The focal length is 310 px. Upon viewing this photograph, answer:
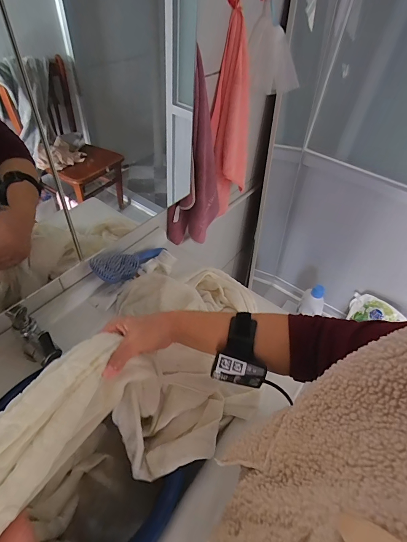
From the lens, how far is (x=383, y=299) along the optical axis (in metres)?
1.573

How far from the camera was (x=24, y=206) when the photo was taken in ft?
2.052

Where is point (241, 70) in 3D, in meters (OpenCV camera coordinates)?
(0.093, -0.495, 0.760)

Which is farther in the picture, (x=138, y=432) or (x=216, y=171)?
(x=216, y=171)

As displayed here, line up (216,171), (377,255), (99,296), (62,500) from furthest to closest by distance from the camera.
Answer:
(377,255) > (216,171) > (99,296) > (62,500)

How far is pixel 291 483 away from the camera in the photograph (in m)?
0.267

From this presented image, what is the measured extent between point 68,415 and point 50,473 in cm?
5.7

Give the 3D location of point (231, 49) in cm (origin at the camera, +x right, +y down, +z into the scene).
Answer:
(6.4, -51.2, 71.1)

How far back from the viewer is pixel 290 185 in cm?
159.1

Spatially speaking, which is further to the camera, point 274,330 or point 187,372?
point 187,372

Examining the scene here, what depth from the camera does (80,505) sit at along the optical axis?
0.511m

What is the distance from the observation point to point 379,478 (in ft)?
0.727

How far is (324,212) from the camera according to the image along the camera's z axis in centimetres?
161.0

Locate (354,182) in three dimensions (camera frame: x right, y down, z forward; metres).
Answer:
(0.643, -0.377, 1.310)

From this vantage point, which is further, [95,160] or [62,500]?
[95,160]

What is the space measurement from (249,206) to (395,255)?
73.6cm

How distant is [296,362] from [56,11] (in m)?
2.372

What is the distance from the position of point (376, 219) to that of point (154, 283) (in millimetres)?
1169

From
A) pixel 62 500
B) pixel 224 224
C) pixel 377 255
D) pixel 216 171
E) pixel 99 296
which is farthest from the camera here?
pixel 377 255

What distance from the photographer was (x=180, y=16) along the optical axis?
1362 mm

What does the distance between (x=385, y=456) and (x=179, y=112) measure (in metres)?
1.809

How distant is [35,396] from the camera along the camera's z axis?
0.332 meters

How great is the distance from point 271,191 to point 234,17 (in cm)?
102.1
